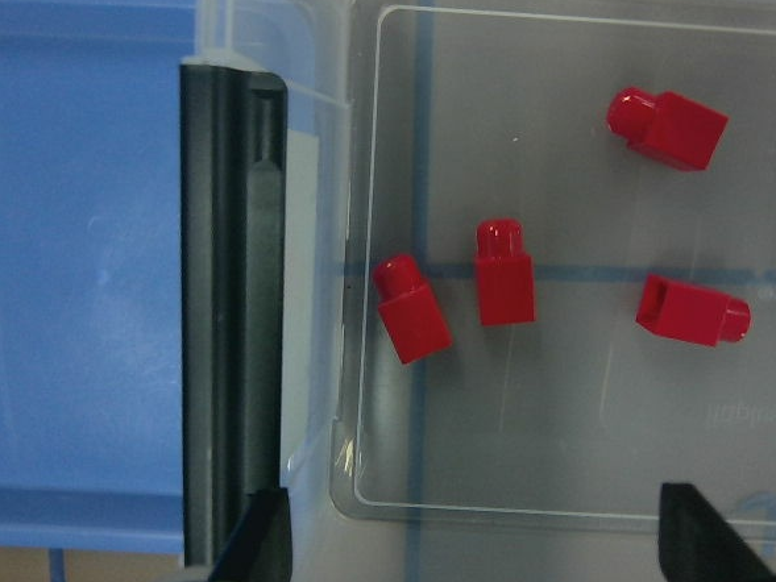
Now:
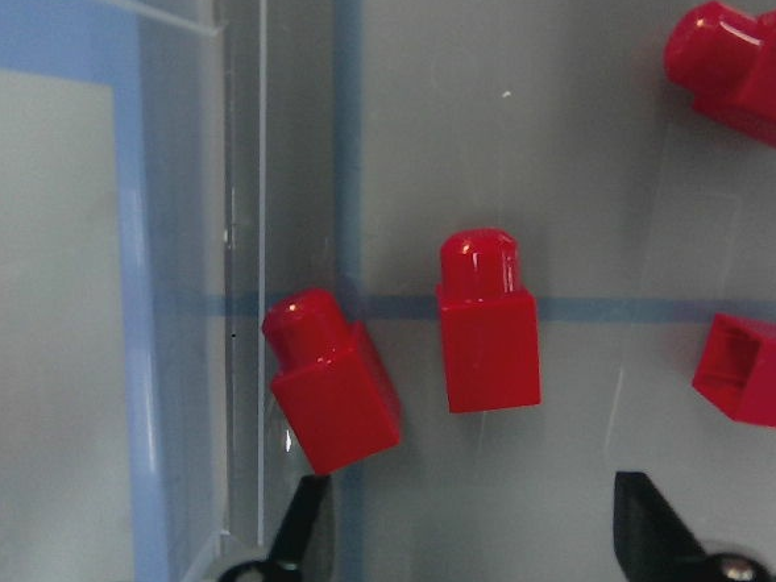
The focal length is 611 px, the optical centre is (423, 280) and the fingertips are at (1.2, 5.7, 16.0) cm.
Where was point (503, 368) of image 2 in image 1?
[513, 297]
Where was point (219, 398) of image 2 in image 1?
[339, 325]
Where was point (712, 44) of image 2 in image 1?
[631, 110]
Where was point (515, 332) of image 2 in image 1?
[520, 276]
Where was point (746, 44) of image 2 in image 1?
[649, 109]
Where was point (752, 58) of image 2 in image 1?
[653, 117]
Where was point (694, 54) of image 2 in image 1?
[622, 115]
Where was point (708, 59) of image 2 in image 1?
[629, 118]
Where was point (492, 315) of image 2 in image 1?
[505, 266]
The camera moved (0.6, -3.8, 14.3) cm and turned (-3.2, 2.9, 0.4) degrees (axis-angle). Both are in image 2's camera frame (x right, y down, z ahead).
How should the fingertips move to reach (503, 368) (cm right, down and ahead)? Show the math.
Same point in image 1: (513, 297)
Lens distortion: small
Without the rotation = (513, 297) rotated by (3.2, -2.9, -0.4) degrees = (482, 262)
Disparity in y = 262 - 368 = -106 px
Pixels from centre = 262 - 280 = -18 px
Depth = (focal length * move down - pixels from centre * move ahead) / disparity = (611 * (-3.8) - (-18) * 14.3) / (-106) = (-2321.8 - (-257.4)) / (-106) = -2064.4 / (-106) = 19.5 cm
Right of the camera = (x - centre x) * depth / focal length = (503 - 423) * 19.5 / 611 = 2.6 cm
Down from the camera = (y - centre y) * depth / focal length = (368 - 280) * 19.5 / 611 = 2.8 cm
Offset = (right, down, depth) - fingertips = (2.6, 2.8, 19.5) - (1.2, 5.7, 16.0) = (1.4, -2.9, 3.5) cm
Is that point where the fingertips would close? no
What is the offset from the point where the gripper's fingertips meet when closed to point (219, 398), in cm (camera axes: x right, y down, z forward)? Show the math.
Same point in image 1: (339, 325)
Lens distortion: small
Without the rotation = (339, 325) rotated by (3.2, -2.9, -0.4) degrees = (308, 292)
Disparity in y = 292 - 398 = -106 px
Pixels from centre = 292 - 280 = 12 px
Depth = (focal length * move down - pixels from centre * move ahead) / disparity = (611 * (-3.8) - 12 * 14.3) / (-106) = (-2321.8 - 171.6) / (-106) = -2493.4 / (-106) = 23.5 cm
Right of the camera = (x - centre x) * depth / focal length = (219 - 423) * 23.5 / 611 = -7.8 cm
Down from the camera = (y - centre y) * depth / focal length = (398 - 280) * 23.5 / 611 = 4.5 cm
Offset = (right, down, depth) - fingertips = (-7.8, 4.5, 23.5) - (1.2, 5.7, 16.0) = (-9.0, -1.2, 7.5) cm
Is that point where the fingertips would close? no
